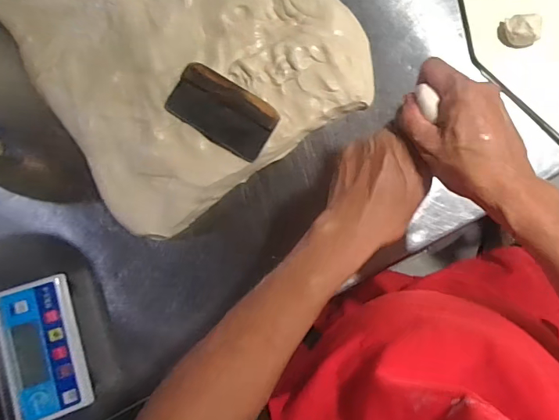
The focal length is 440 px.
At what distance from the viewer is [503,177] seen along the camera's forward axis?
1.049 feet

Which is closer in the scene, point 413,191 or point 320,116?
point 413,191

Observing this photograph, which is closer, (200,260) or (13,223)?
(200,260)

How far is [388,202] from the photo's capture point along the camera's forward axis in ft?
1.229

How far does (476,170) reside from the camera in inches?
12.80

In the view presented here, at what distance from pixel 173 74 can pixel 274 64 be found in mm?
139

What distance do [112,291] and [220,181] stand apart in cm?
22.7

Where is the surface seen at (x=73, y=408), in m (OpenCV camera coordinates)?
(-0.260, 0.253, 0.655)

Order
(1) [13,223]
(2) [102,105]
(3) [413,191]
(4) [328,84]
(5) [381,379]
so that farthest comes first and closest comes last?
(1) [13,223] > (2) [102,105] > (4) [328,84] > (3) [413,191] > (5) [381,379]

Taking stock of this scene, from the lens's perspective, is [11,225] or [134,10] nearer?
[134,10]

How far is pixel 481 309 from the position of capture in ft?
1.230

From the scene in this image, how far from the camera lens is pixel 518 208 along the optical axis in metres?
0.313

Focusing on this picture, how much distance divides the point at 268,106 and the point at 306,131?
63 mm

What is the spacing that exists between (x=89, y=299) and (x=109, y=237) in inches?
3.58

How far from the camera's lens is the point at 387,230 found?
377 millimetres

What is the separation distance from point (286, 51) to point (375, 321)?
38.1cm

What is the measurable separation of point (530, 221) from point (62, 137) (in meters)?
0.653

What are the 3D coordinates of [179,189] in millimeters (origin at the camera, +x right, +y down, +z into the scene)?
(-132, -31, 631)

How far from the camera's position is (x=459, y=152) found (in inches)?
12.89

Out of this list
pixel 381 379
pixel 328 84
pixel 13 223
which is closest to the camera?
pixel 381 379

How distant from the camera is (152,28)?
629 mm

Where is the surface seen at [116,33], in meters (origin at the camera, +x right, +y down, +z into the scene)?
(-0.226, -0.252, 0.637)

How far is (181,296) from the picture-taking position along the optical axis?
2.202 ft
